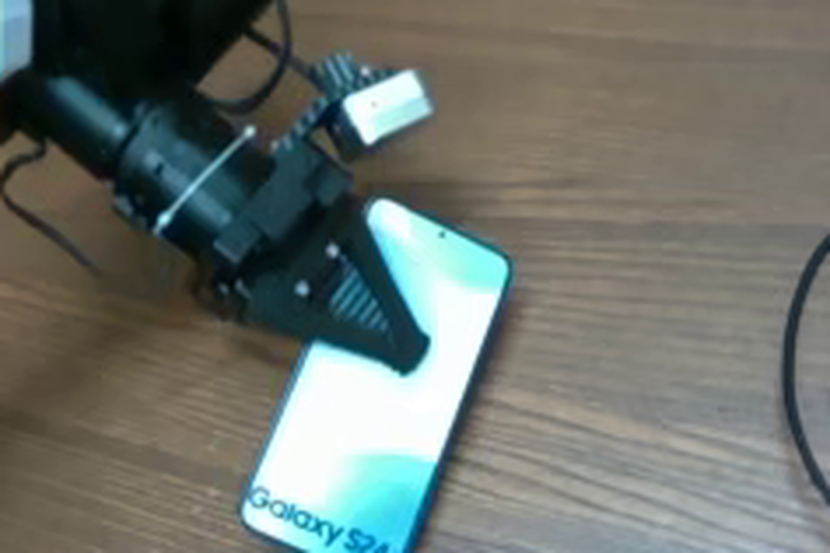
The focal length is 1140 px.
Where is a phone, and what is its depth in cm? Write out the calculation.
Pixel: (369, 418)
Edges: (298, 360), (458, 423)
Apparent size = sqrt((458 - 298)^2 + (423 - 360)^2) = 172 px
Real size: about 7.5 cm
Depth = focal length * real size / apparent size = 1140 * 7.5 / 172 = 49.7 cm
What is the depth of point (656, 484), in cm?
49.3
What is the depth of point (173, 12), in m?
0.485
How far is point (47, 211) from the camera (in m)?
0.666
